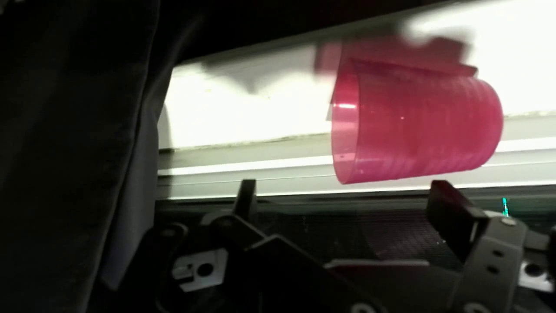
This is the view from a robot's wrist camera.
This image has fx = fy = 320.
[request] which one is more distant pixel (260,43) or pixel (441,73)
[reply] pixel (260,43)
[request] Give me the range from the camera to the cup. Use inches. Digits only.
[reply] 6.8
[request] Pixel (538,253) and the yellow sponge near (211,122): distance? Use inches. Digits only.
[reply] not visible
